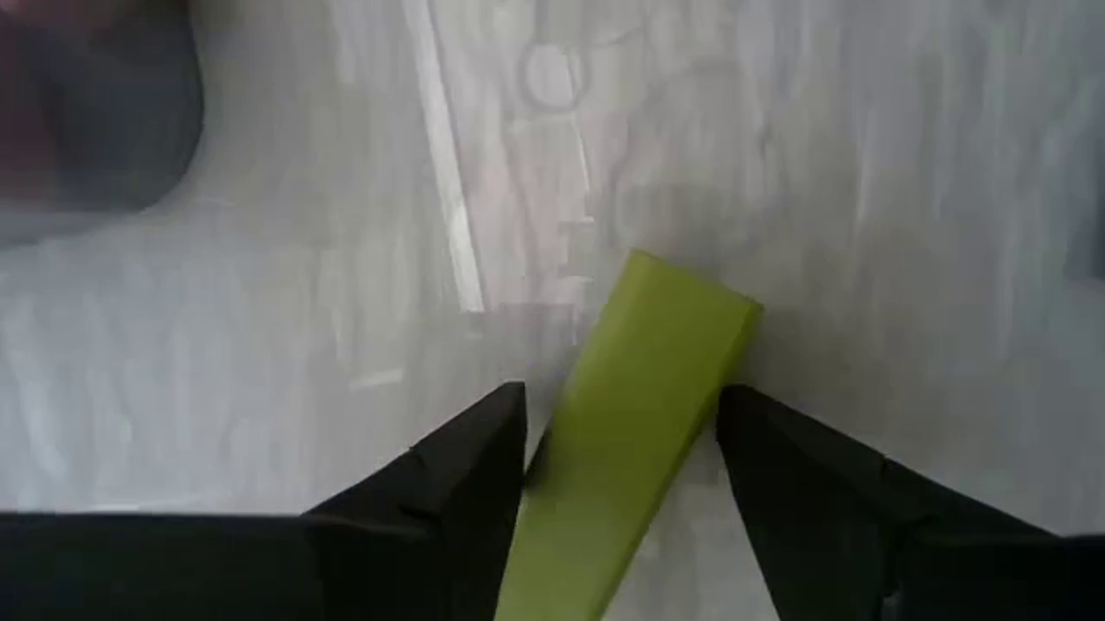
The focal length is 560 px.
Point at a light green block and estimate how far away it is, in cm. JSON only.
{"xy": [677, 321], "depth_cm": 9.1}
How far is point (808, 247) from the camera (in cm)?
10.0
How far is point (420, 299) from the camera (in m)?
0.111
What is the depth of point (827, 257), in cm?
9.9
